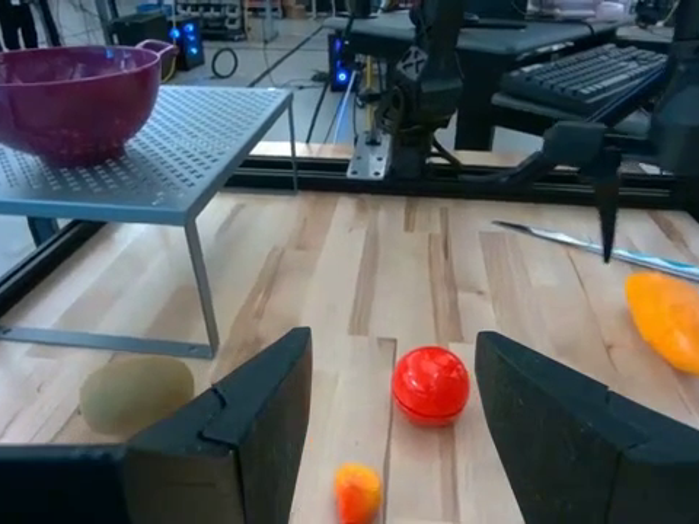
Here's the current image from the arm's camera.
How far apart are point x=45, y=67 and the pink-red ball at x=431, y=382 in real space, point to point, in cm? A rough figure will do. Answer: roughly 41 cm
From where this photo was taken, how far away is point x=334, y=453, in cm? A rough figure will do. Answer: roughly 31 cm
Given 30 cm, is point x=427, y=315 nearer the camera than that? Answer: no
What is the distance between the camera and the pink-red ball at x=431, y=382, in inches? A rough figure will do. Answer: roughly 12 in
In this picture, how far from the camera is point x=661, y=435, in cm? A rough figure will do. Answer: roughly 6 cm
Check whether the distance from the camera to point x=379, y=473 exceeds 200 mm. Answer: yes
